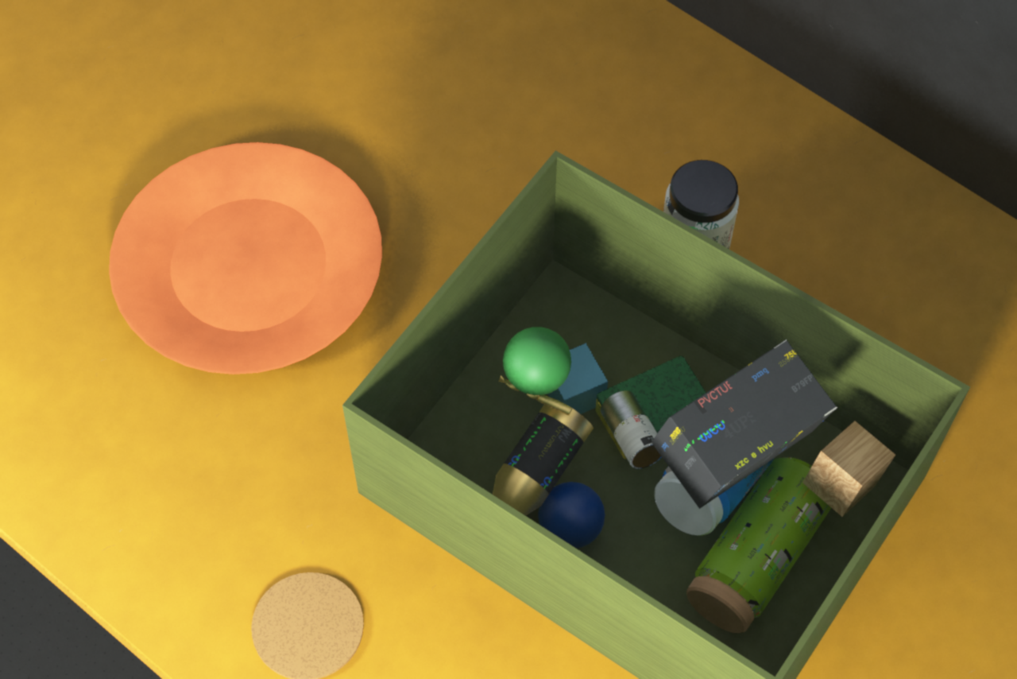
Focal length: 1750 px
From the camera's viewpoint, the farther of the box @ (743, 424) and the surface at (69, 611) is the surface at (69, 611).
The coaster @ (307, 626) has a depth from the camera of 1.47 metres.
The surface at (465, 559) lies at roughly 1.49 metres from the camera.
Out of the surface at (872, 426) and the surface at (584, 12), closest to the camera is the surface at (872, 426).
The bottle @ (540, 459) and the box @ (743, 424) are 0.19 metres apart.
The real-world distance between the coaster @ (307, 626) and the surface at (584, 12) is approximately 0.71 metres.
